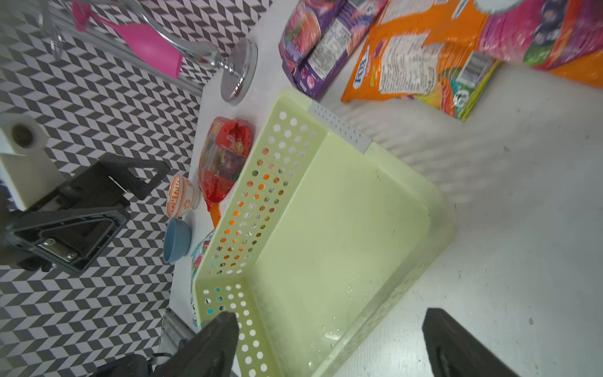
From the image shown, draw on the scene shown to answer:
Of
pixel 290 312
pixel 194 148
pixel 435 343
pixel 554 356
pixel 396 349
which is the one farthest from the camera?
pixel 194 148

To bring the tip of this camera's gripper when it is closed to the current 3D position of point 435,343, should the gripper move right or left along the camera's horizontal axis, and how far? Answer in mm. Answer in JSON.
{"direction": "right", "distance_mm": 46}

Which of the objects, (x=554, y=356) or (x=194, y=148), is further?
(x=194, y=148)

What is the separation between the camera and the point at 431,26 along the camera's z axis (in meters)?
0.192

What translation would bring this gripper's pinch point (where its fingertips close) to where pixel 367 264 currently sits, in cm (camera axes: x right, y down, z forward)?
(5.4, 1.5, 12.7)

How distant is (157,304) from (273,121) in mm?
742

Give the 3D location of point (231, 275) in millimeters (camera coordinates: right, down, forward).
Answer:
(-137, 121, 345)

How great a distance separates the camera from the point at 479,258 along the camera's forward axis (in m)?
0.164

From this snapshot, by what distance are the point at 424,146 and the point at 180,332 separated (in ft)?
2.170

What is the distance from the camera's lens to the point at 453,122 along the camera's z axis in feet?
0.640

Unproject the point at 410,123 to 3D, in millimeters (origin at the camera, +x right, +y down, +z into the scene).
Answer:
(100, -72, 222)

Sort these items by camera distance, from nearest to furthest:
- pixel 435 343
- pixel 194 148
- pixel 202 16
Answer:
1. pixel 435 343
2. pixel 202 16
3. pixel 194 148

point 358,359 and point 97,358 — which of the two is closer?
point 358,359

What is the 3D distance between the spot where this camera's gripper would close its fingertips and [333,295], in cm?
16.1

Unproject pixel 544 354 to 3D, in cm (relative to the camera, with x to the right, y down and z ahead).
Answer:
(14.6, 9.4, 13.3)

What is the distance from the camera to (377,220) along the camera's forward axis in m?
0.225

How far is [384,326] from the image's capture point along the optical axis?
20.2cm

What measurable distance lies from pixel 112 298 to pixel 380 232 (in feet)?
2.556

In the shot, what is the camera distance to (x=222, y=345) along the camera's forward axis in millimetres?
81

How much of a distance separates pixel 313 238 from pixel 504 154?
0.680 ft

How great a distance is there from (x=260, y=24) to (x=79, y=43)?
0.522m

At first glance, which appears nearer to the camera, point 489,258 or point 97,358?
point 489,258

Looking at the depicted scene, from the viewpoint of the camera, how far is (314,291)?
10.43 inches

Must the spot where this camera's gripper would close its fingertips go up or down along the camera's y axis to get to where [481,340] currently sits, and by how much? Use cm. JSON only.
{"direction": "down", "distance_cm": 4.8}

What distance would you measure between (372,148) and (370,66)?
14.5 cm

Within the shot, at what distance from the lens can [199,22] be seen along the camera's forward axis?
0.559m

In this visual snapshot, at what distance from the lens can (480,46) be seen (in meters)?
0.156
